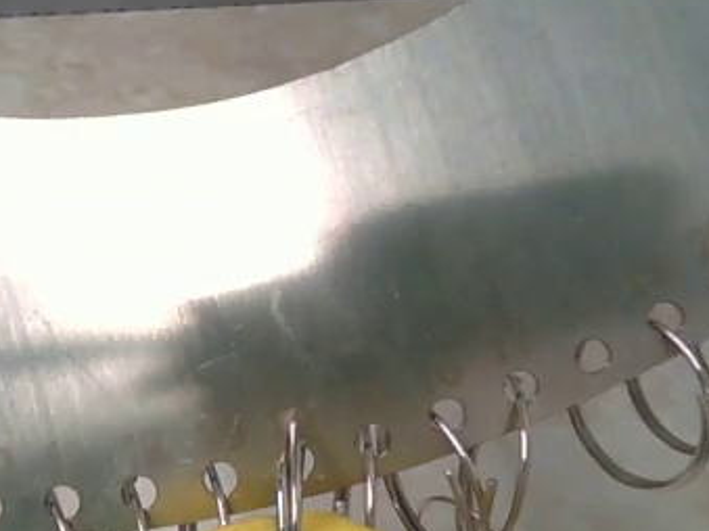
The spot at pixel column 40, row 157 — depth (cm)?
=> 10.3
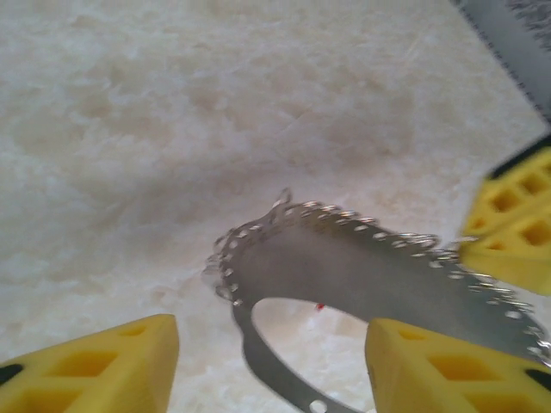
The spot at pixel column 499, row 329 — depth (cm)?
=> 15.0
